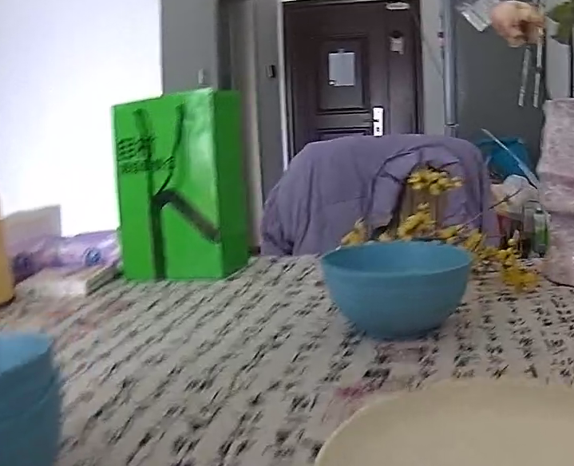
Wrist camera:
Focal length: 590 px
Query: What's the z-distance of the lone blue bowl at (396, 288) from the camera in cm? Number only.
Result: 50.1
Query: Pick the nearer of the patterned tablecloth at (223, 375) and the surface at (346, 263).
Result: patterned tablecloth at (223, 375)
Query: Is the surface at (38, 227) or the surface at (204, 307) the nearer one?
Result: surface at (204, 307)
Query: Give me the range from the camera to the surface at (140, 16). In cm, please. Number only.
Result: 299.8
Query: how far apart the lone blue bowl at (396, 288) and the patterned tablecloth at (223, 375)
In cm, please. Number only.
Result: 16.5
